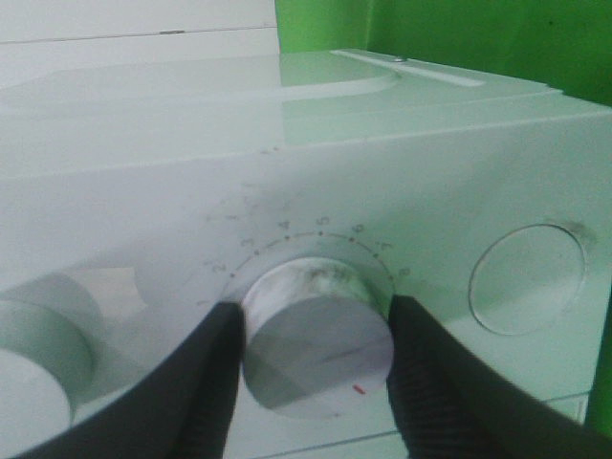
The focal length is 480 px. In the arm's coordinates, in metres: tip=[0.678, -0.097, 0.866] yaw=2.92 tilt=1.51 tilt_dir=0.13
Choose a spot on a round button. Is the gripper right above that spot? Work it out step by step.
Round button: at (526, 277)
Going straight down, the gripper lands at: (306, 336)
Offset right in the image ≈ -0.015 m (measured parallel to the ground, though from here the point appears right of the landing spot)
Offset up in the image ≈ 0.002 m
Image right, in the arm's axes = (cos(yaw), sin(yaw)) = (cos(2.92), sin(2.92)) = (-0.976, 0.220)
Image up, in the arm's axes = (-sin(yaw), cos(yaw)) = (-0.220, -0.976)
Move = offset right × image right + offset up × image up = -0.015 × (-0.976, 0.220) + 0.002 × (-0.220, -0.976) = (0.014, -0.005) m
Target = tip + move = (0.678, -0.097) + (0.014, -0.005) = (0.692, -0.102) m
Distance to move = √(0.014² + (-0.005)²) = 0.015 m
Lined up (within 0.02 m)? 0.015 < 0.02, so yes
